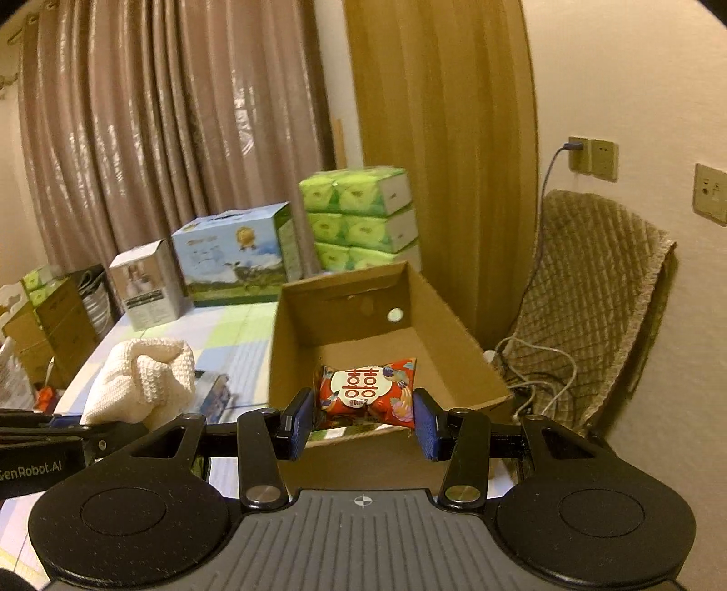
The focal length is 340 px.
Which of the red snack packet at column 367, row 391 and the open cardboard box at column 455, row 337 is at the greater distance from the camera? open cardboard box
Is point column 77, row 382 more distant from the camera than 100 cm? No
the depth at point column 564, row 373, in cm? 74
